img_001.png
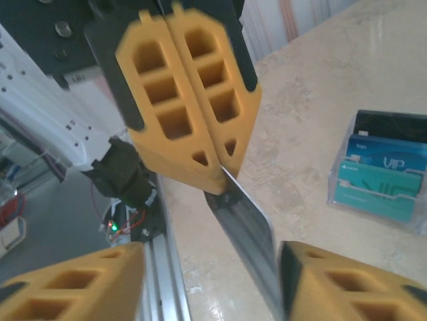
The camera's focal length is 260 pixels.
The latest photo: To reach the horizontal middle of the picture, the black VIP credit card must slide left.
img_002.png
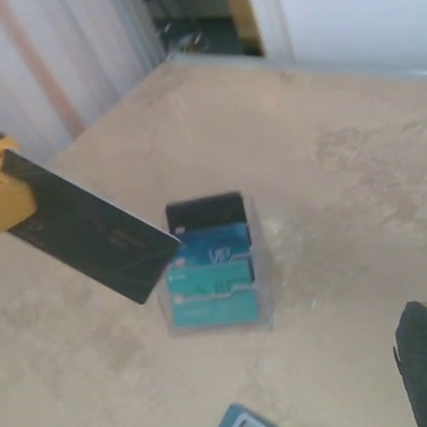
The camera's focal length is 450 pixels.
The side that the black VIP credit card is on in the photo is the left.
